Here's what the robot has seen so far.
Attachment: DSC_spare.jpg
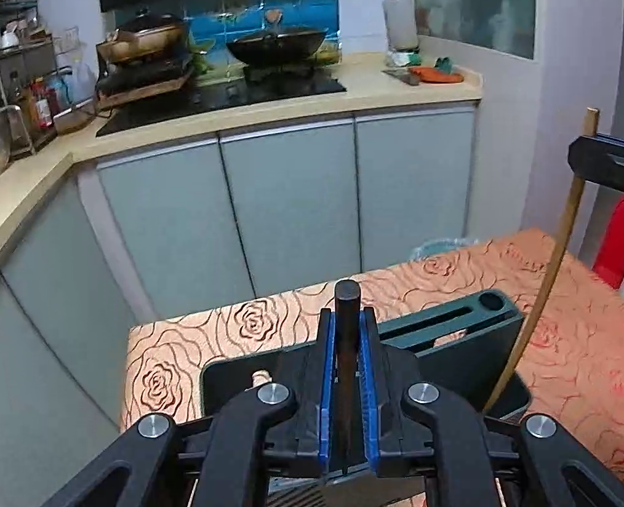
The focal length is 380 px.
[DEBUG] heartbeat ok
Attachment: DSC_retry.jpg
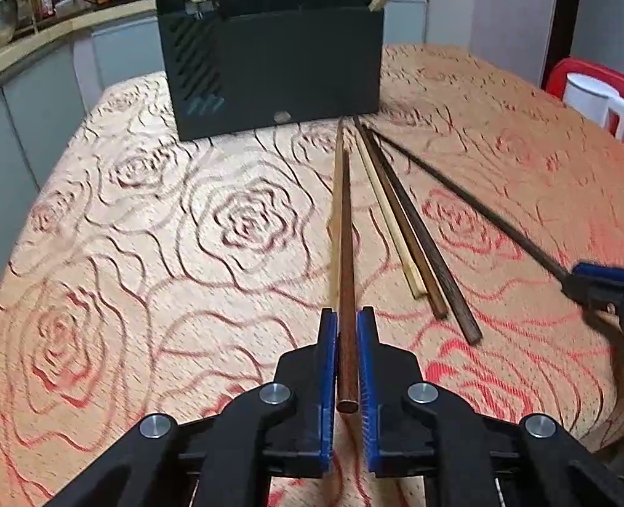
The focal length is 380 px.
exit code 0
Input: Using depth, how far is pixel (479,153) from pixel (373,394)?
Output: 30.0 centimetres
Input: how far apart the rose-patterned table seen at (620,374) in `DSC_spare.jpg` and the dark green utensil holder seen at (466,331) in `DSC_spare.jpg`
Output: 28.5 centimetres
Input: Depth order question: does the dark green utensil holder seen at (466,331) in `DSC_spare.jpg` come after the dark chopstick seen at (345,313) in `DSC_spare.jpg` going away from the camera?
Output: yep
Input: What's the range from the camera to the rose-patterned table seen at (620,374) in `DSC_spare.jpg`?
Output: 31.7 centimetres
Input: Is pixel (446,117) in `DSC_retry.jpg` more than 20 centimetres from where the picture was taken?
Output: yep
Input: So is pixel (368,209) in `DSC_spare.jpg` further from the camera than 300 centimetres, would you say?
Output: nope
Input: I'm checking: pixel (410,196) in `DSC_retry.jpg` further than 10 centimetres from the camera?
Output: yep
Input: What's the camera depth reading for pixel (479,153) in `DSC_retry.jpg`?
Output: 31.4 centimetres
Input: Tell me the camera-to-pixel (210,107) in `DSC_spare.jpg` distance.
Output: 97.1 centimetres
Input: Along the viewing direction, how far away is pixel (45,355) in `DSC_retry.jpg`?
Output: 17.4 centimetres
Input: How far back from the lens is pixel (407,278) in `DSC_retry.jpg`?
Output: 21.0 centimetres
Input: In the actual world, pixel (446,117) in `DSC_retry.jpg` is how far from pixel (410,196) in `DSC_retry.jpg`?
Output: 16.4 centimetres
